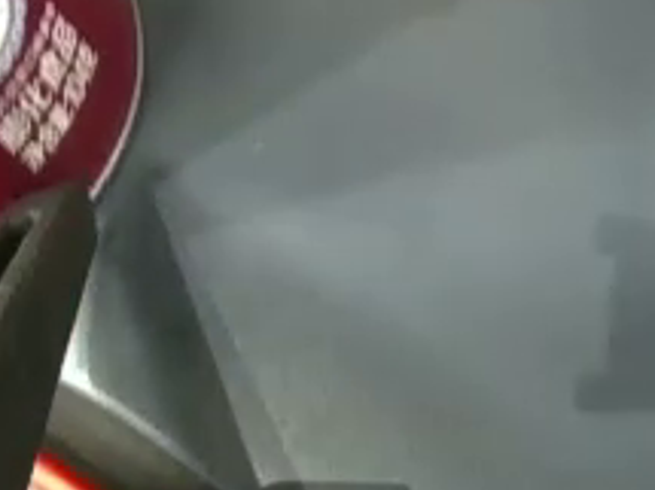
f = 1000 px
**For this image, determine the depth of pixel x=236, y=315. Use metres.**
0.130 m

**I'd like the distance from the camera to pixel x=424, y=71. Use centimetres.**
13.7 cm

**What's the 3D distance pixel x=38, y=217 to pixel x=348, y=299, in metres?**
0.039 m

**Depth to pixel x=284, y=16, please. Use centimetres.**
14.1 cm

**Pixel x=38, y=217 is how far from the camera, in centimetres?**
11.6 cm

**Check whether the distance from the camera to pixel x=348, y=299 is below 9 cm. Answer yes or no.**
no

